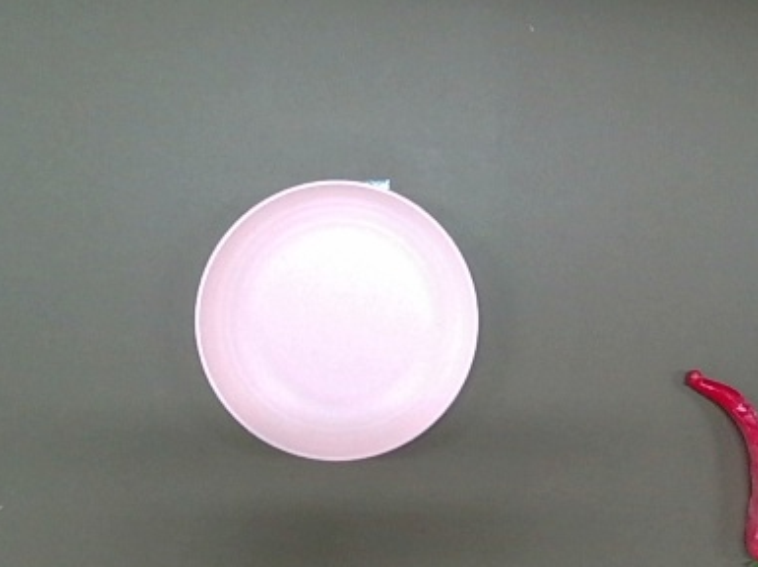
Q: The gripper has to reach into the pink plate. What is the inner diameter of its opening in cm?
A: 18.5 cm
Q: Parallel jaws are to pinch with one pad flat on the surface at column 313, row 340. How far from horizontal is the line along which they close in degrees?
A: 88°
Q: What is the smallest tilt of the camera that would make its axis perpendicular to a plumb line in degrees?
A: 89°
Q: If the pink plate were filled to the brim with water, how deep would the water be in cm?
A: 1.7 cm
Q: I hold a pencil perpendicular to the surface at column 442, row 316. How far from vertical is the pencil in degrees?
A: 27°
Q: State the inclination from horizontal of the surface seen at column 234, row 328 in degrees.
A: 22°
